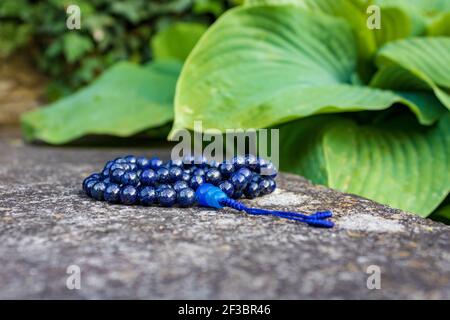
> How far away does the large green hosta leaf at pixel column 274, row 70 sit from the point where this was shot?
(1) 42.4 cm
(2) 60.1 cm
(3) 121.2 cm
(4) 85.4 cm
(2)
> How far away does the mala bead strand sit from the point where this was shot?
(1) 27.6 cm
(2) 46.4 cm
(2)
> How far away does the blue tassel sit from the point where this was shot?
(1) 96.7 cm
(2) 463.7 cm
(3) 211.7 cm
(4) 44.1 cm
(4)
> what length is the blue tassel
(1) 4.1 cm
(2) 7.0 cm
(2)
